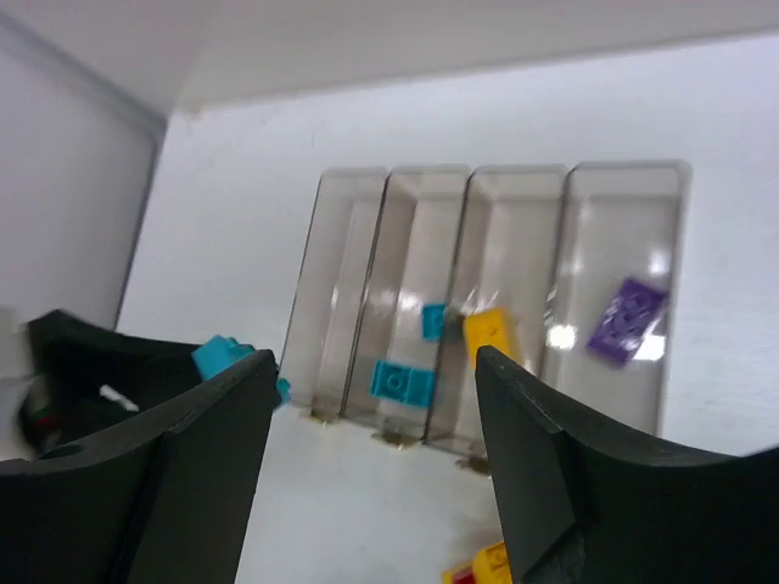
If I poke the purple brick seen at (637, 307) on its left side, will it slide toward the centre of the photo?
no
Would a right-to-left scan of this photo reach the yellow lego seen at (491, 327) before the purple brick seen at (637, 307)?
no
